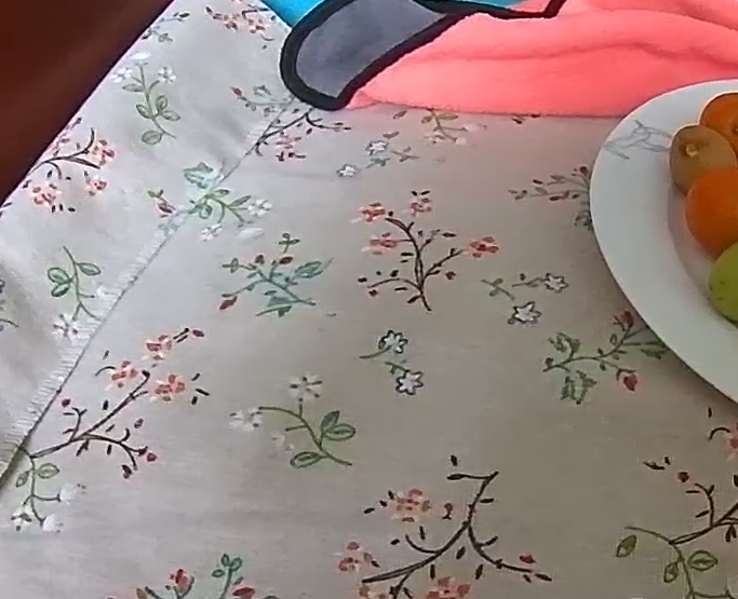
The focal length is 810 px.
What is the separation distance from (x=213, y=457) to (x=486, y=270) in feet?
0.380

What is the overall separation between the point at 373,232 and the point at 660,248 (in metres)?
0.106

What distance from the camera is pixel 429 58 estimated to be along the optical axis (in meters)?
0.340

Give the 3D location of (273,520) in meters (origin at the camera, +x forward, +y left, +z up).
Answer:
(0.227, 0.028, -0.064)

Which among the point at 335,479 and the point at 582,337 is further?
the point at 582,337

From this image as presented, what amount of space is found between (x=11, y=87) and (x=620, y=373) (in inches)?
9.89

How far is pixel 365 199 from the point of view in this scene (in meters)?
0.320

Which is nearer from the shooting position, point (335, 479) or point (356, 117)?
point (335, 479)

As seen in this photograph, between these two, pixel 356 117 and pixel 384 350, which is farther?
pixel 356 117

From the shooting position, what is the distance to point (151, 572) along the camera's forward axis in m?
0.219

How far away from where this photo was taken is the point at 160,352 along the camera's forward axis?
27.5 centimetres

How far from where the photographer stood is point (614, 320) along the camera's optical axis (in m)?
0.266

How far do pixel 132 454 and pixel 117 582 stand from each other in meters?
0.045

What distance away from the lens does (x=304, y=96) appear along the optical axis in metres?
0.381

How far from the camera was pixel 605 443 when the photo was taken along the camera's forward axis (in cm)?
23.3

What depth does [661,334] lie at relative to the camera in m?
0.242

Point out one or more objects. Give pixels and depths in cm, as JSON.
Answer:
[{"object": "pink towel", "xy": [619, 54], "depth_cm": 34.4}]

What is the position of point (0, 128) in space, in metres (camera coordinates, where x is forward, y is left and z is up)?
(0.292, 0.144, 0.072)
